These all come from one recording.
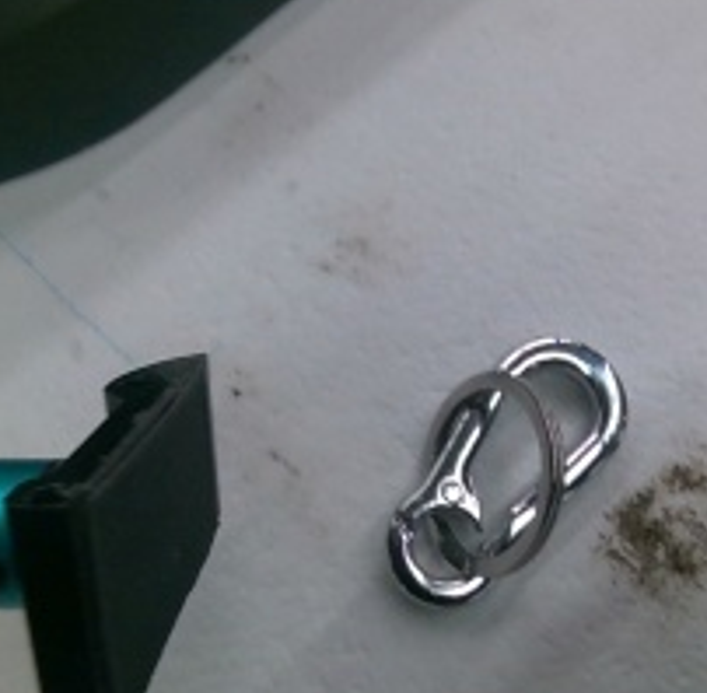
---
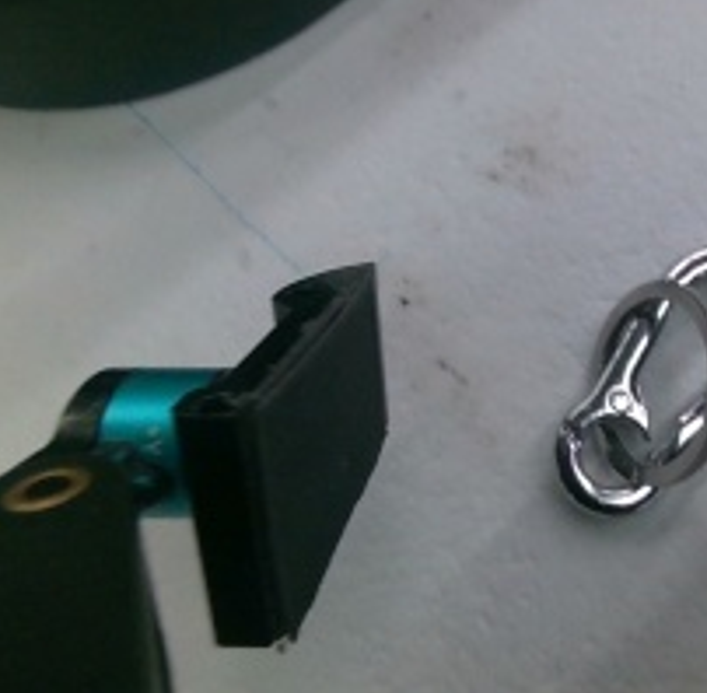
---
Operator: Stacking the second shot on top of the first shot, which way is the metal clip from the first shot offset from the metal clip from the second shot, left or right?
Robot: Left.
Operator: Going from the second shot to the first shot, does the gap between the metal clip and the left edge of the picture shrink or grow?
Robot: Shrink.
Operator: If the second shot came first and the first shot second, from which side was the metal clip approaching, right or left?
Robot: Right.
